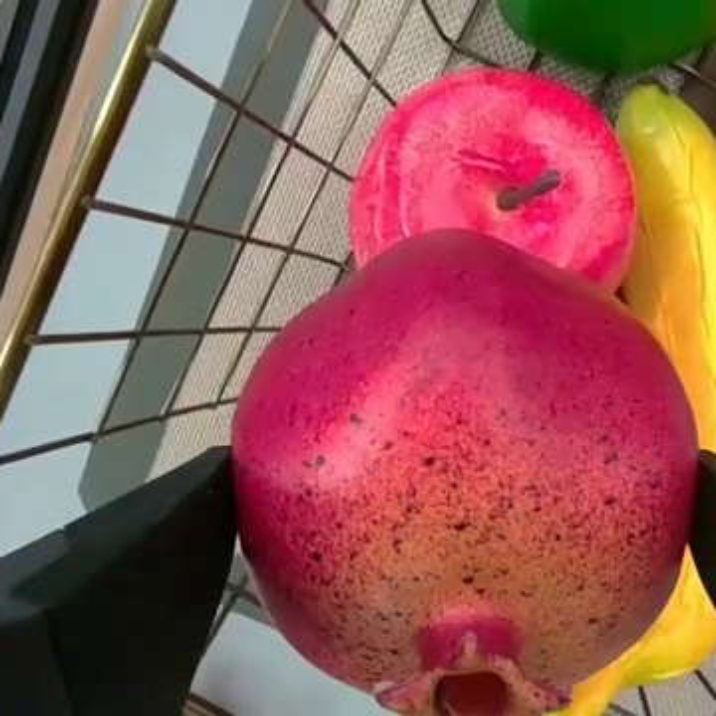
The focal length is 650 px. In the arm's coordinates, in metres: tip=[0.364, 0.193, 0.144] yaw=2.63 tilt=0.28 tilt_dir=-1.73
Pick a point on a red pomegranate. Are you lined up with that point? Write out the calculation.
Red pomegranate: at (462, 458)
Spot straight below the gripper: (463, 476)
Error right in the picture ≈ 0.000 m
Error up in the picture ≈ 0.010 m
Picture right, in the arm's axes = (cos(yaw), sin(yaw)) = (cos(2.63), sin(2.63)) = (-0.872, 0.490)
Picture up, in the arm's axes = (-sin(yaw), cos(yaw)) = (-0.490, -0.872)
Move = error right * picture right + error up * picture up = 0.000 * (-0.872, 0.490) + 0.010 * (-0.490, -0.872) = (-0.005, -0.009) m
Goal = tip + move = (0.364, 0.193) + (-0.005, -0.009) = (0.359, 0.184) m
Length of the move = sqrt((-0.005)^2 + (-0.009)^2) = 0.010 m
Lined up (within 0.02 m)? 0.010 < 0.02, so yes
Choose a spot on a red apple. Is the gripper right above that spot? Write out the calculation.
Red apple: at (498, 168)
Spot straight below the gripper: (463, 476)
Error right in the picture ≈ 0.007 m
Error up in the picture ≈ 0.063 m
Picture right, in the arm's axes = (cos(yaw), sin(yaw)) = (cos(2.63), sin(2.63)) = (-0.872, 0.490)
Picture up, in the arm's axes = (-sin(yaw), cos(yaw)) = (-0.490, -0.872)
Move = error right * picture right + error up * picture up = 0.007 * (-0.872, 0.490) + 0.063 * (-0.490, -0.872) = (-0.037, -0.052) m
Goal = tip + move = (0.364, 0.193) + (-0.037, -0.052) = (0.327, 0.141) m
Length of the move = sqrt((-0.037)^2 + (-0.052)^2) = 0.064 m
Lined up (within 0.02 m)? 0.064 >= 0.02, so no
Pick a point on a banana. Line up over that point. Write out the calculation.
Banana: at (713, 299)
Spot straight below the gripper: (463, 476)
Error right in the picture ≈ 0.071 m
Error up in the picture ≈ 0.032 m
Picture right, in the arm's axes = (cos(yaw), sin(yaw)) = (cos(2.63), sin(2.63)) = (-0.872, 0.490)
Picture up, in the arm's axes = (-sin(yaw), cos(yaw)) = (-0.490, -0.872)
Move = error right * picture right + error up * picture up = 0.071 * (-0.872, 0.490) + 0.032 * (-0.490, -0.872) = (-0.078, 0.007) m
Goal = tip + move = (0.364, 0.193) + (-0.078, 0.007) = (0.286, 0.200) m
Length of the move = sqrt((-0.078)^2 + 0.007^2) = 0.078 m
Lined up before the move (within 0.02 m)? 0.078 >= 0.02, so no
